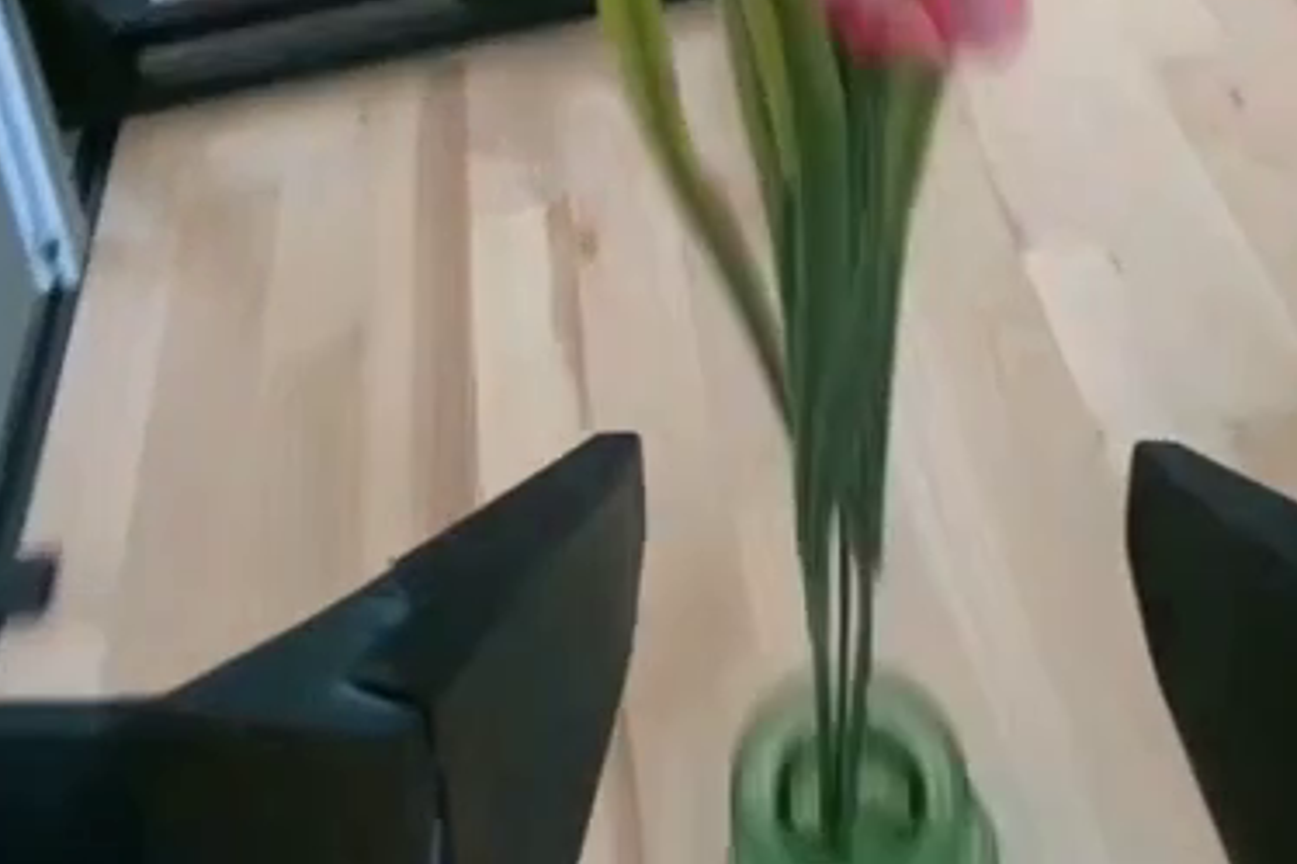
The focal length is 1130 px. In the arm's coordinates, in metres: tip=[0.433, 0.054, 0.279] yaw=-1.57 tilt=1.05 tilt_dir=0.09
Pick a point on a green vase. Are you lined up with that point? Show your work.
Green vase: at (854, 817)
Spot straight below the gripper: (960, 851)
Gap right in the picture ≈ -0.021 m
Gap up in the picture ≈ 0.007 m
Picture right, in the arm's axes = (cos(yaw), sin(yaw)) = (cos(-1.57), sin(-1.57)) = (0.001, -1.000)
Picture up, in the arm's axes = (-sin(yaw), cos(yaw)) = (1.000, 0.001)
Move = gap right × picture right + gap up × picture up = -0.021 × (0.001, -1.000) + 0.007 × (1.000, 0.001) = (0.007, 0.021) m
New position = tip + move = (0.433, 0.054) + (0.007, 0.021) = (0.440, 0.075) m
Distance to move = √(0.007² + 0.021²) = 0.022 m
Lined up (within 0.02 m)? 0.022 ≥ 0.02, so no
